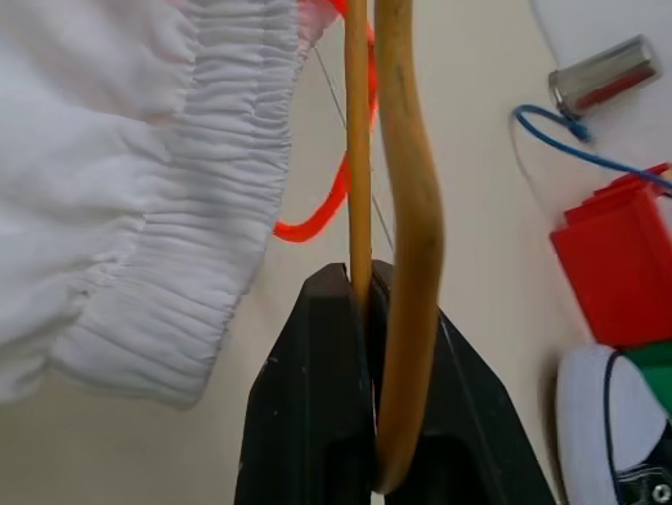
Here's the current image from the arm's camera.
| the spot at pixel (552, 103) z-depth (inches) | 20 |
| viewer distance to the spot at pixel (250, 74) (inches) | 4 |
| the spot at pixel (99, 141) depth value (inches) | 3 |
